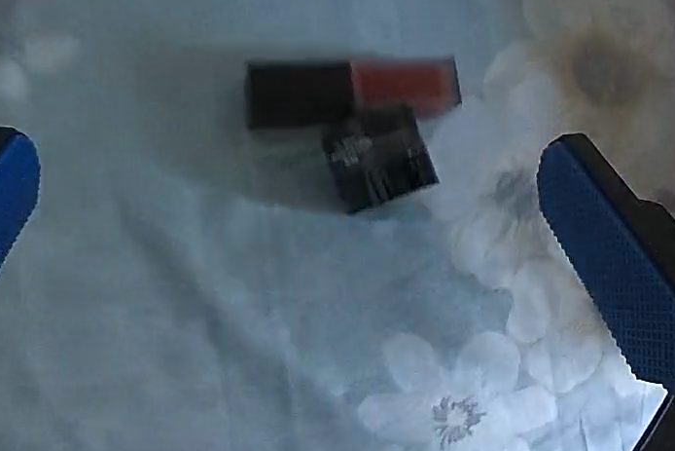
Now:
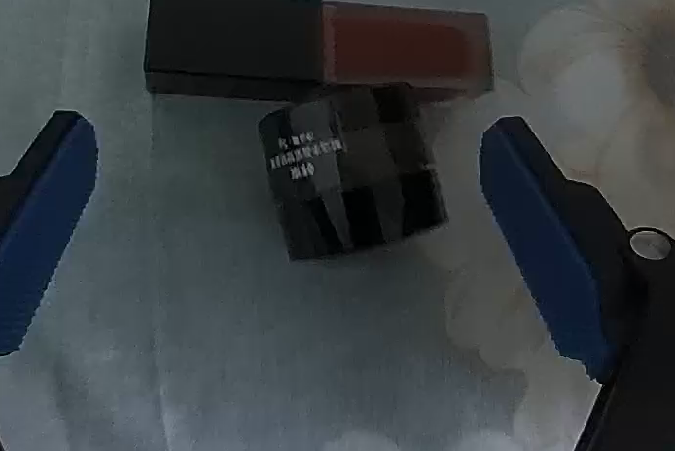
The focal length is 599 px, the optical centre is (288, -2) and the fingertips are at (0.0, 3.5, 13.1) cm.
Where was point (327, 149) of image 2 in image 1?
[364, 147]
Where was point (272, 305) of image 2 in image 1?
[339, 251]
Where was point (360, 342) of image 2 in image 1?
[396, 272]
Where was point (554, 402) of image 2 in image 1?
[533, 310]
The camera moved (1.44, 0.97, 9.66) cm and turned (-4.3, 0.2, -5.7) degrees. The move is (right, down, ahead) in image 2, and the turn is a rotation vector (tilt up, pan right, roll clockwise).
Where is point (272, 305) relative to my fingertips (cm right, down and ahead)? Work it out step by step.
In image 1: (339, 251)
Lens distortion: significant, but it mostly cancels in the depth
Without the rotation = (339, 251) rotated by (4.3, -0.2, 5.7) degrees = (313, 203)
Shift in y = 203 - 305 = -102 px
Pixels from centre = 203 - (-2) = 205 px
Depth = (focal length × move down - pixels from centre × move ahead) / shift = (599 × 0.97 - 205 × 9.66) / (-102) = (581.03 - 1980.3) / (-102) = -1399.27 / (-102) = 13.7 cm
Right of the camera ≈ -0.4 cm
Down from the camera ≈ 7.7 cm
From the fingertips = (right, down, depth) - fingertips = (-0.4, 7.7, 13.7) - (0.0, 3.5, 13.1) = (-0.4, 4.2, 0.6) cm
Between the fingers? no
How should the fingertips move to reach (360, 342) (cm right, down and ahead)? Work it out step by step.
In image 1: (396, 272)
Lens distortion: significant, but it mostly cancels in the depth
Without the rotation = (396, 272) rotated by (4.3, -0.2, 5.7) degrees = (366, 228)
Shift in y = 228 - 342 = -114 px
Pixels from centre = 228 - (-2) = 230 px
Depth = (focal length × move down - pixels from centre × move ahead) / shift = (599 × 0.97 - 230 × 9.66) / (-114) = (581.03 - 2221.8) / (-114) = -1640.77 / (-114) = 14.4 cm
Right of the camera ≈ 2.0 cm
Down from the camera ≈ 9.4 cm
From the fingertips = (right, down, depth) - fingertips = (2.0, 9.4, 14.4) - (0.0, 3.5, 13.1) = (2.0, 5.9, 1.3) cm
Between the fingers? no
